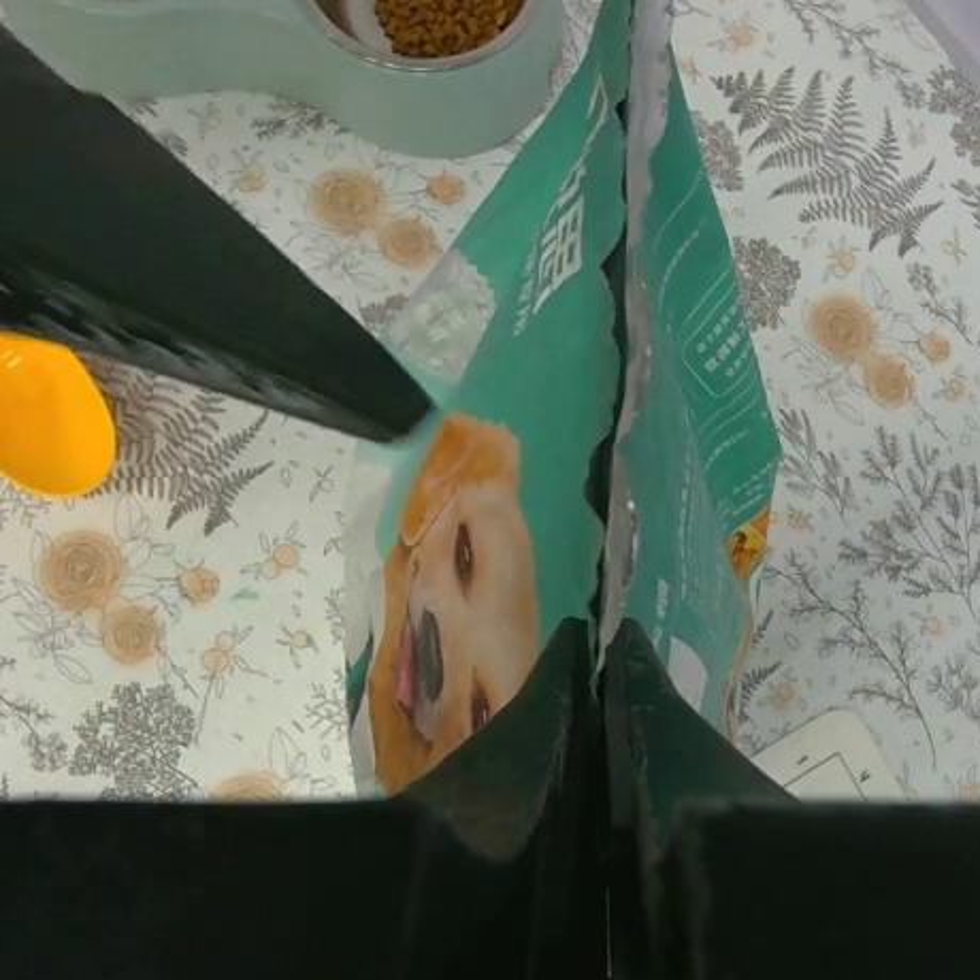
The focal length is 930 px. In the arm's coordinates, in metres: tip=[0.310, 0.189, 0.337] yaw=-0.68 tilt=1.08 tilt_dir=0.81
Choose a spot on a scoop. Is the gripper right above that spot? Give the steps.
Scoop: at (9, 382)
Spot straight below the gripper: (516, 684)
Error right in the picture ~ -0.251 m
Error up in the picture ~ 0.145 m
Picture right, in the arm's axes = (cos(yaw), sin(yaw)) = (cos(-0.68), sin(-0.68)) = (0.778, -0.629)
Picture up, in the arm's axes = (-sin(yaw), cos(yaw)) = (0.629, 0.778)
Move = error right * picture right + error up * picture up = -0.251 * (0.778, -0.629) + 0.145 * (0.629, 0.778) = (-0.104, 0.271) m
Goal = tip + move = (0.310, 0.189) + (-0.104, 0.271) = (0.206, 0.460) m
Length of the move = sqrt((-0.104)**2 + 0.271**2) = 0.290 m
Lined up (within 0.02 m)? 0.290 >= 0.02, so no
